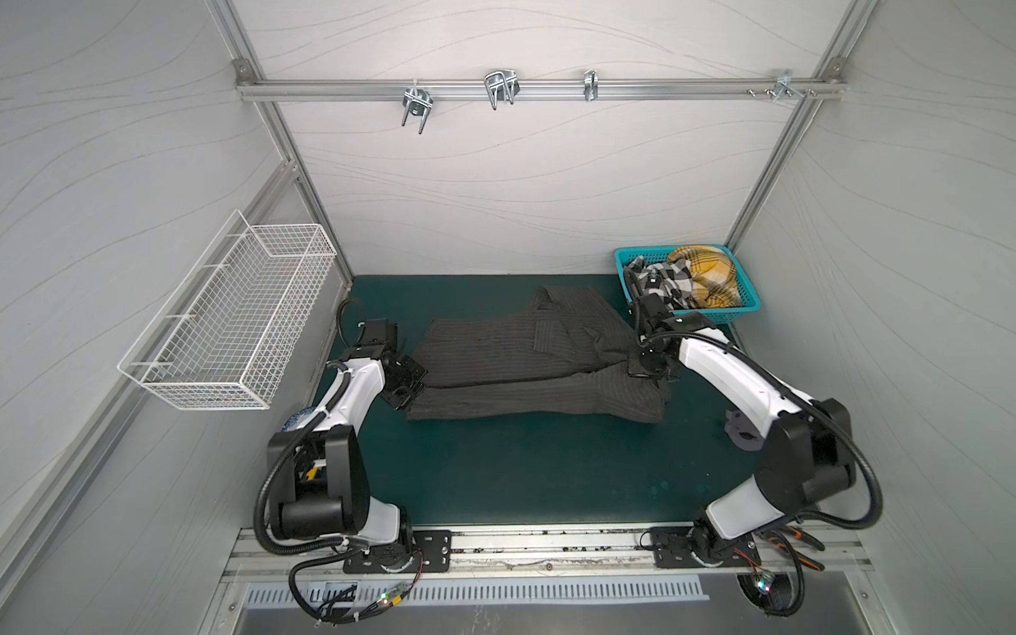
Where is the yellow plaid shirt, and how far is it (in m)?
(715, 284), 1.101 m
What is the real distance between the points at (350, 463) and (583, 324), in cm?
78.9
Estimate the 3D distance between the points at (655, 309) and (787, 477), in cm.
32.3
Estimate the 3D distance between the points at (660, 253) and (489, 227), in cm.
53.0
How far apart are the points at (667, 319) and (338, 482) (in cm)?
53.2
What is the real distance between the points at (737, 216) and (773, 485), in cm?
87.4
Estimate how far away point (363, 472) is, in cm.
48.0
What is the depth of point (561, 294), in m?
1.154
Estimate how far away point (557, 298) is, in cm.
114.0
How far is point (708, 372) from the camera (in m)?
0.571
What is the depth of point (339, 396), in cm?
51.5
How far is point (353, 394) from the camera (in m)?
0.535
